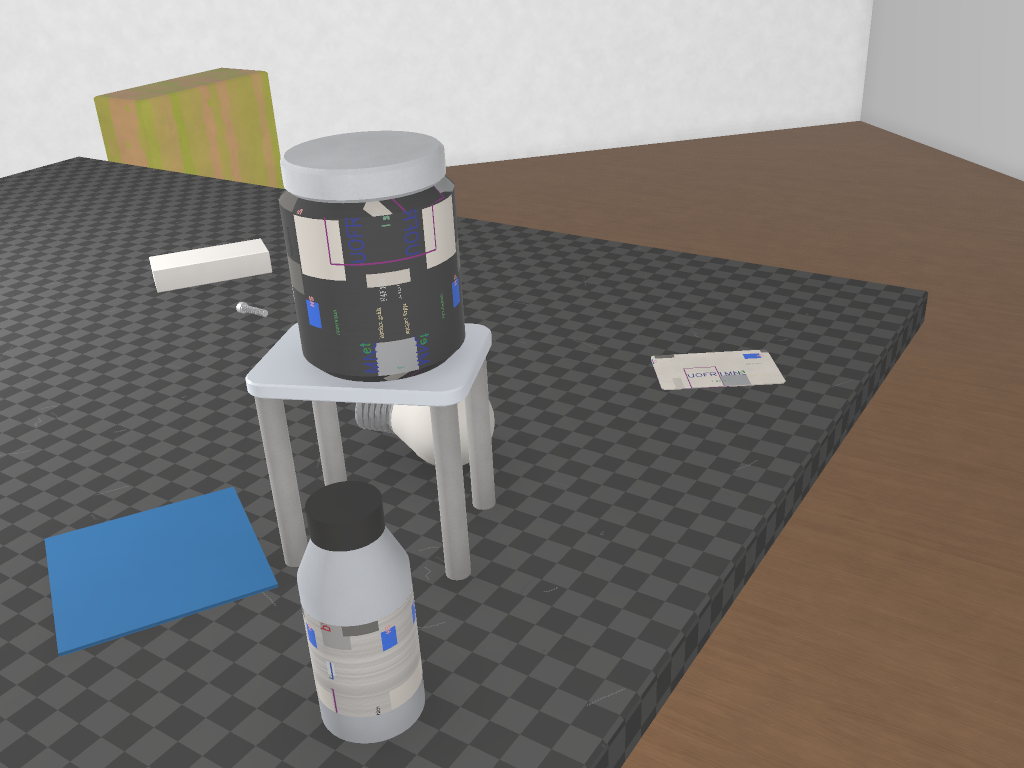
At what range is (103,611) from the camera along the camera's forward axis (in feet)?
1.651

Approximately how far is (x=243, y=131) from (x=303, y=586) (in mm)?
1958

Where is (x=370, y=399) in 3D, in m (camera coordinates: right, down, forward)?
(-0.067, 0.007, 0.473)

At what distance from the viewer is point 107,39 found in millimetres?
3530

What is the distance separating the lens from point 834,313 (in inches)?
31.22

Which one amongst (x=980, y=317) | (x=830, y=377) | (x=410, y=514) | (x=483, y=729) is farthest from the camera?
(x=980, y=317)

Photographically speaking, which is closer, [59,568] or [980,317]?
[59,568]

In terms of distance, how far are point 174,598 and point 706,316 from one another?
0.466 meters

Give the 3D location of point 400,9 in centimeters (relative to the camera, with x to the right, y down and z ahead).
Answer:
(-41.4, -139.2, 372.5)

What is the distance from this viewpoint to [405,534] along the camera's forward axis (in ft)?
1.816

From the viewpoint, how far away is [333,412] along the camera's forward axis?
56.4 cm

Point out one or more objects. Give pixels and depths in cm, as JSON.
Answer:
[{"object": "block", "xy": [210, 265], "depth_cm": 91.3}, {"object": "jar", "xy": [373, 253], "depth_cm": 44.2}]

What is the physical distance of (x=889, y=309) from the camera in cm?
79.5

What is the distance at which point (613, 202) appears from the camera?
348.7 centimetres

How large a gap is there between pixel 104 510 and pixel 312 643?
9.60 inches

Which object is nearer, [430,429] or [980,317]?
[430,429]

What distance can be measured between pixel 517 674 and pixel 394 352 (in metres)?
0.157

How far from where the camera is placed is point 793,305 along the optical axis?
0.811 meters
